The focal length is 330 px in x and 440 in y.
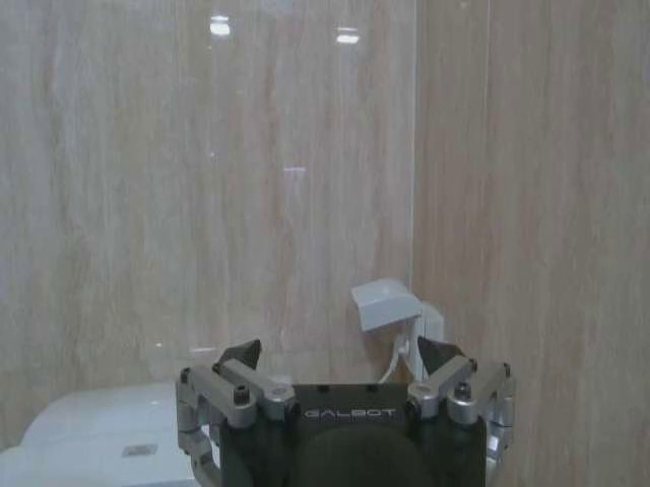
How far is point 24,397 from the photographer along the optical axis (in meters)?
0.642

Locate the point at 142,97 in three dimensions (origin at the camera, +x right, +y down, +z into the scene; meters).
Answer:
(-0.355, -0.213, 0.633)

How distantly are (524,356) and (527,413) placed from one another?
5.0 centimetres

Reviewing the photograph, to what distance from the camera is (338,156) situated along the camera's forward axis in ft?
2.272

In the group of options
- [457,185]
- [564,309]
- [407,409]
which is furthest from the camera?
[457,185]

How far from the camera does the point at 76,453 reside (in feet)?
1.469

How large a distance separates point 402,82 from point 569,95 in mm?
399

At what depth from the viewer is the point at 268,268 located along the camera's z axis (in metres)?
0.692

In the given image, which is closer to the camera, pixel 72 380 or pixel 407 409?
pixel 407 409

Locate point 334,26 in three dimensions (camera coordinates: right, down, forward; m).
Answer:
(0.014, -0.332, 0.668)

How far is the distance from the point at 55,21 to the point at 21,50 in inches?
2.79

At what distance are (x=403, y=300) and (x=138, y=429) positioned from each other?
0.447 meters

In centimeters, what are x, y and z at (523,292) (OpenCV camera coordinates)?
(23.6, 4.2, 39.5)

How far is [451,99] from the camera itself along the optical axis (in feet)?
1.833

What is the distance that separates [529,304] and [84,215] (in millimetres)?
756

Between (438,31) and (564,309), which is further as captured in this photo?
(438,31)

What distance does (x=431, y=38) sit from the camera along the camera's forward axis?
0.627m

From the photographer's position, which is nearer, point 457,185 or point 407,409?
point 407,409

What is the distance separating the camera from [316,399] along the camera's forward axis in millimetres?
135

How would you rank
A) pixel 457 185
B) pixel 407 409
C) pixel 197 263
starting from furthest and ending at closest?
pixel 197 263 → pixel 457 185 → pixel 407 409

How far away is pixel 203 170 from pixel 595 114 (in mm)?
610

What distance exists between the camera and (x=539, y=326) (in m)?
0.371

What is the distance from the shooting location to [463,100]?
1.708 ft
